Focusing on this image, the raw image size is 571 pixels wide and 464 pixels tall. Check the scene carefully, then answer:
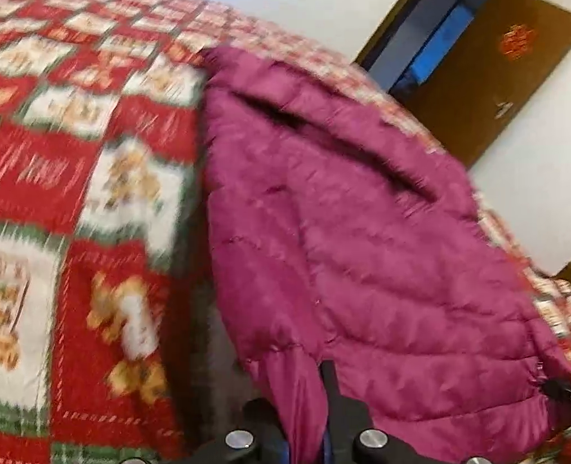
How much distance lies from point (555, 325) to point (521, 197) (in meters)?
1.937

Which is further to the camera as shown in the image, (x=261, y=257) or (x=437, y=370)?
(x=437, y=370)

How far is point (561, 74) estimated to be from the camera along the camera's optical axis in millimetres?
1683

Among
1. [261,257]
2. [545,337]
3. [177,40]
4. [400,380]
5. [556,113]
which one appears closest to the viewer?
[261,257]

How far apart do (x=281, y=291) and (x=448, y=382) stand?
0.165m

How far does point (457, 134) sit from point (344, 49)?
1082 millimetres

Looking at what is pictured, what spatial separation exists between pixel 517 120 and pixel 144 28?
2.487m

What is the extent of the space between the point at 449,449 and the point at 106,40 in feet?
1.921

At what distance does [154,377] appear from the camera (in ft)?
0.456

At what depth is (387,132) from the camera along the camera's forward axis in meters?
0.441

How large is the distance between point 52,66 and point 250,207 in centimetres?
30.1

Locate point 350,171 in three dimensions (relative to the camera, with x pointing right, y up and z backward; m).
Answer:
(0.066, 0.063, -0.350)

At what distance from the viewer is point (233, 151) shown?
0.241m

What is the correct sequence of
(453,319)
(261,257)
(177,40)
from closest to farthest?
(261,257), (453,319), (177,40)

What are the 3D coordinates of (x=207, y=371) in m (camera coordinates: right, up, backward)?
(-0.038, -0.066, -0.155)

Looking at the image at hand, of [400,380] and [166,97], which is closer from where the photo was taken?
[400,380]

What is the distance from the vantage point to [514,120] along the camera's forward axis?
2.040 metres

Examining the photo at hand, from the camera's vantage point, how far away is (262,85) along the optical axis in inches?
13.88

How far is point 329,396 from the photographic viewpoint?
0.091m

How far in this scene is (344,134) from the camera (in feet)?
1.198

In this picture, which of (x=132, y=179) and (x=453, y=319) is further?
(x=453, y=319)

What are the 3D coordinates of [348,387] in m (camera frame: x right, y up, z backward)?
(0.034, -0.084, -0.172)

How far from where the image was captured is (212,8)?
0.958m
